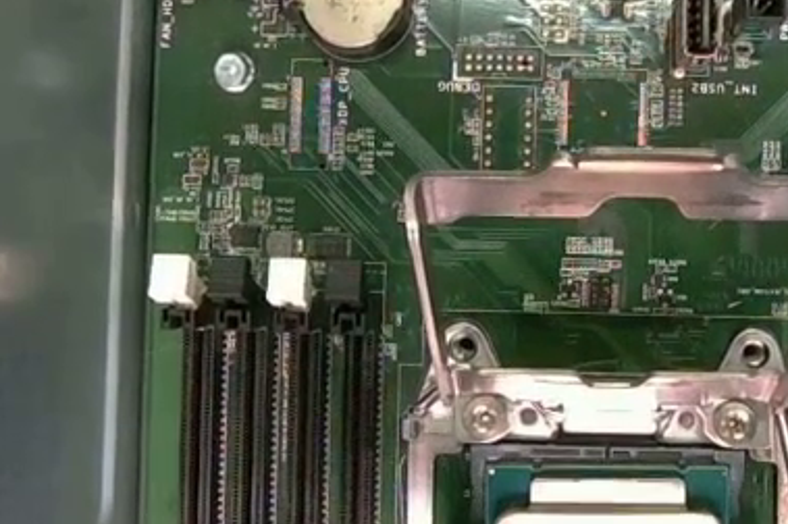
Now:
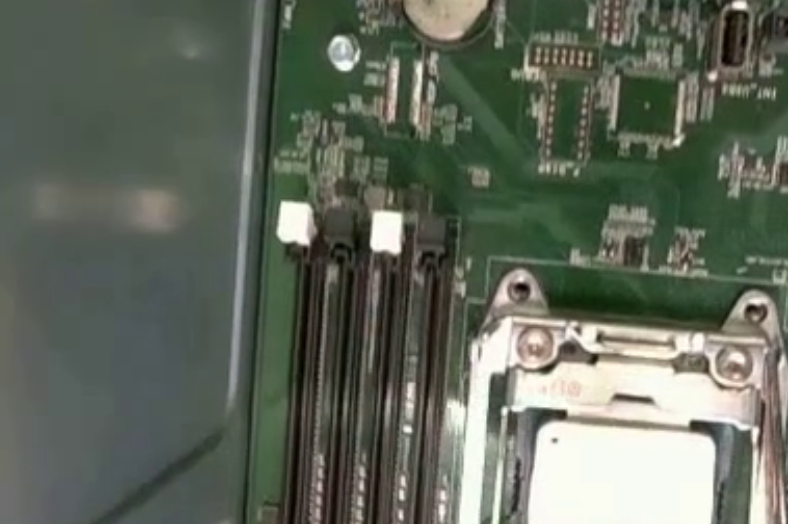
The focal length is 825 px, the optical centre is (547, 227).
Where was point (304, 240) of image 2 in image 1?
[185, 299]
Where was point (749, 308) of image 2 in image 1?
[747, 351]
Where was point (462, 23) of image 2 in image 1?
[374, 27]
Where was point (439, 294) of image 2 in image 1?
[362, 358]
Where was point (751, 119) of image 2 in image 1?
[729, 121]
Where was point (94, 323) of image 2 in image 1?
out of view
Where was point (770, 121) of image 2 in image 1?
[752, 122]
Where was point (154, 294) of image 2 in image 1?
out of view
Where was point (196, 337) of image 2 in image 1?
[43, 434]
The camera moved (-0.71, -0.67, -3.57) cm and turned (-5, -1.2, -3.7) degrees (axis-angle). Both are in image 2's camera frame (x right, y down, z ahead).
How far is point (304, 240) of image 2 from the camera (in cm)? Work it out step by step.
Match in image 1: (185, 299)
Lens distortion: small
With the camera's turn undone = (185, 299) rotated by (5, 1.2, 3.7) degrees = (205, 204)
Disparity in x = 205 - 304 = -99 px
Pixels from centre = 205 - 547 = -342 px
Depth = (focal length · move right - pixels from centre · move ahead) / disparity = (825 · (-0.71) - (-342) · (-3.57)) / (-99) = (-585.75 - 1220.94) / (-99) = -1806.69 / (-99) = 18.2 cm
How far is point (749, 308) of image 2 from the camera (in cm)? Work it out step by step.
Match in image 1: (747, 351)
Lens distortion: small
With the camera's turn undone = (747, 351) rotated by (5, 1.2, 3.7) degrees = (757, 292)
Disparity in y = 292 - 308 = -16 px
Pixels from centre = 292 - 227 = 65 px
Depth = (focal length · move down - pixels from centre · move ahead) / disparity = (825 · (-0.67) - 65 · (-3.57)) / (-16) = (-552.75 - (-232.05)) / (-16) = -320.7 / (-16) = 20.0 cm
